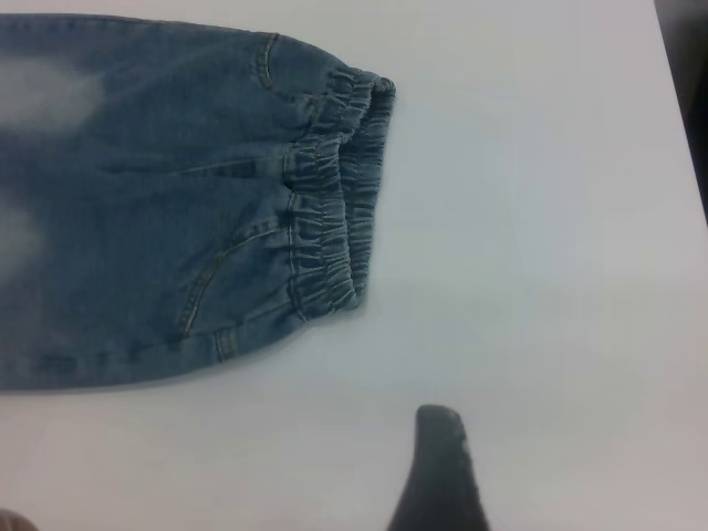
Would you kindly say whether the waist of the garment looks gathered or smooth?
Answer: Gathered
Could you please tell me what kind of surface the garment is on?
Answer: A plain white surface
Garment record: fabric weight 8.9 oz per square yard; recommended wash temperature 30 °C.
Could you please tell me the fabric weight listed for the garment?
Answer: 8.9 oz per square yard
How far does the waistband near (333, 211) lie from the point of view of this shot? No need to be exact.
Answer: 49cm
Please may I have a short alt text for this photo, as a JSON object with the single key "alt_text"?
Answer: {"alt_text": "Blue denim garment with a gathered waistband on a white surface, with a dark gripper finger at the bottom edge"}
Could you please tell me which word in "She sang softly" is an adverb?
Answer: Softly
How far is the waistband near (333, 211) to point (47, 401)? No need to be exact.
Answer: 23cm
